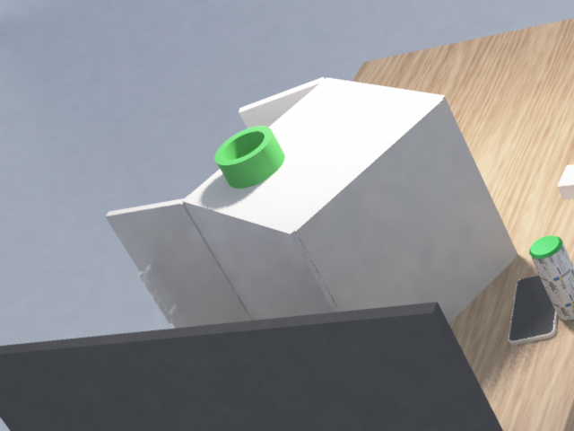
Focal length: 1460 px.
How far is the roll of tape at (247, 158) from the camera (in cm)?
234.1
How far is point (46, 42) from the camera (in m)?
6.766
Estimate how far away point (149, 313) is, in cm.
434.2
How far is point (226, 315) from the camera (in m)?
2.549
